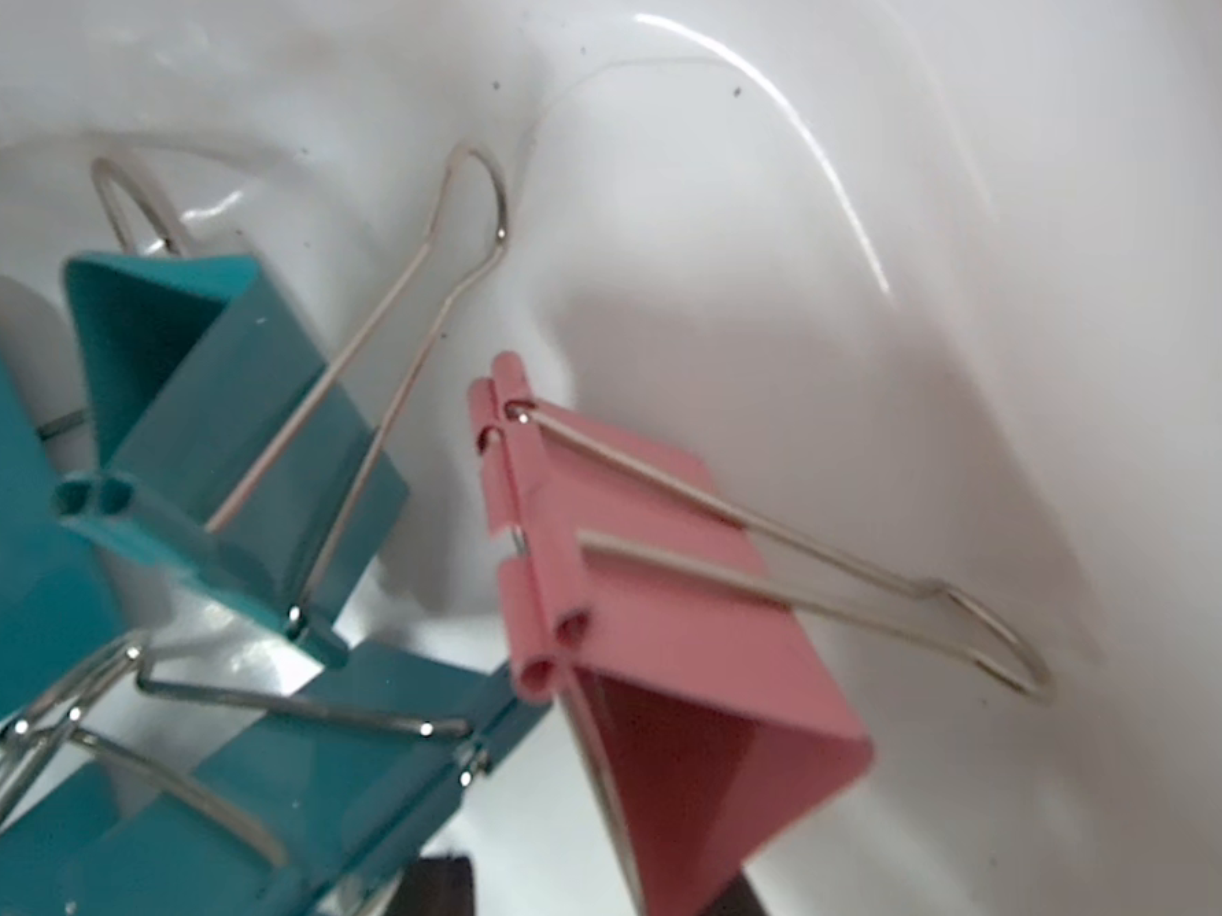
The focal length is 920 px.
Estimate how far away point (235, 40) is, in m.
0.10
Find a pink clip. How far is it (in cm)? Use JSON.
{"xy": [756, 748], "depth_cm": 8.6}
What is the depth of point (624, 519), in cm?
9.6
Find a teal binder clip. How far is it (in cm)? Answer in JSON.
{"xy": [243, 486], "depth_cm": 9.3}
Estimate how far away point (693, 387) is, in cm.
12.2
